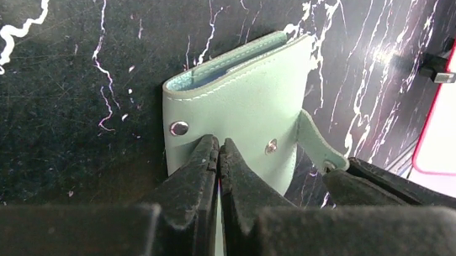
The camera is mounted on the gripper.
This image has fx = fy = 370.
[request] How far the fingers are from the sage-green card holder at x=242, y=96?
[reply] 0.9 in
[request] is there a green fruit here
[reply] nope
